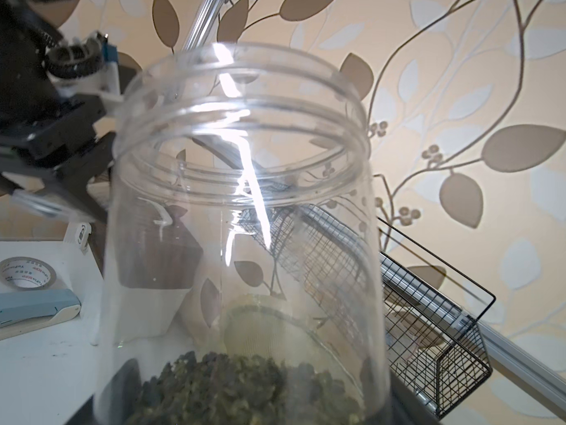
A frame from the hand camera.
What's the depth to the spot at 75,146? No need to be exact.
Roughly 19 cm

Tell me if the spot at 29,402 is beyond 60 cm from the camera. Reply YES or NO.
NO

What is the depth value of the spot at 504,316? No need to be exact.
Roughly 49 cm

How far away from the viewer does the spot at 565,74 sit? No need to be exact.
Roughly 48 cm

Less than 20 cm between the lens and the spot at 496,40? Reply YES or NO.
NO

